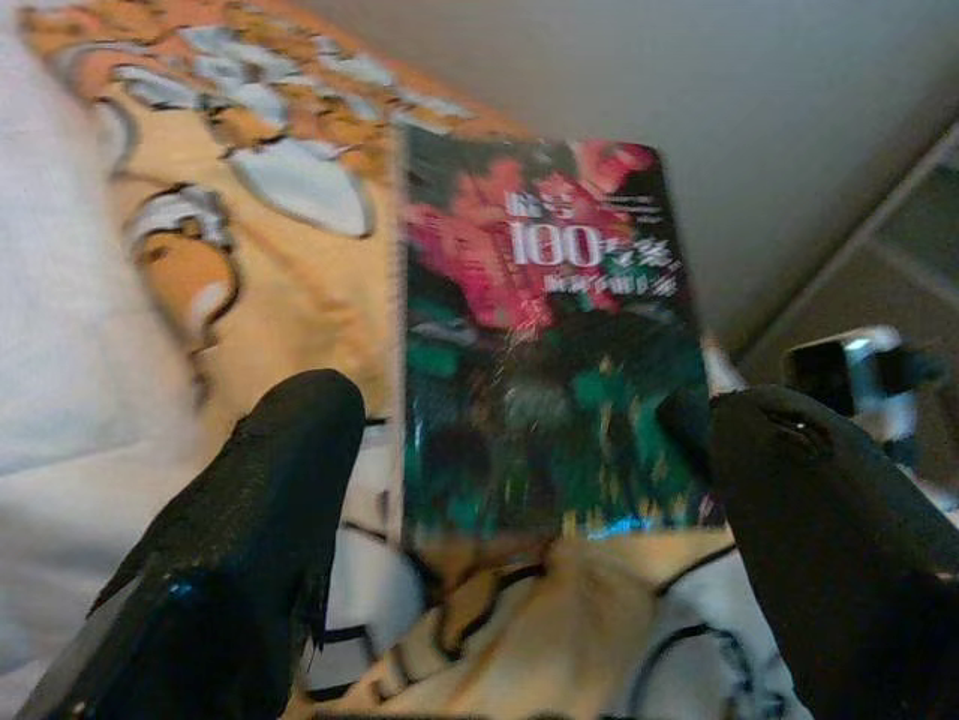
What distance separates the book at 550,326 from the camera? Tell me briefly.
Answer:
It's 27.0 centimeters away.
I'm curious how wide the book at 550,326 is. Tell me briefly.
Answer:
About 13.4 centimeters.
